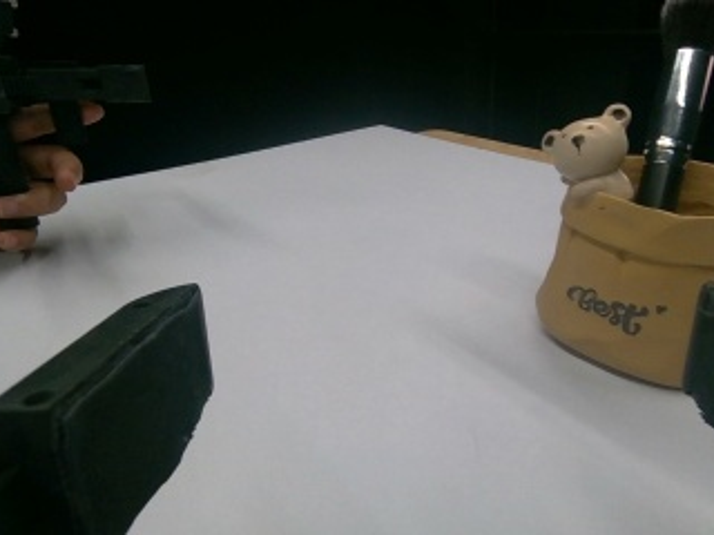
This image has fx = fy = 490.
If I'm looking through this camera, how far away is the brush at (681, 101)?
0.189 m
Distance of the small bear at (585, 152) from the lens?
0.174 m
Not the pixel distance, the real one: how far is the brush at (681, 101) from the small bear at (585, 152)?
0.057 m
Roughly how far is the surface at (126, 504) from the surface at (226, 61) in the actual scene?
1.110 m
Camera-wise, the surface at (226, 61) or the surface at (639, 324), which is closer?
the surface at (639, 324)
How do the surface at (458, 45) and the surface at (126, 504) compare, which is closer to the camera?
the surface at (126, 504)
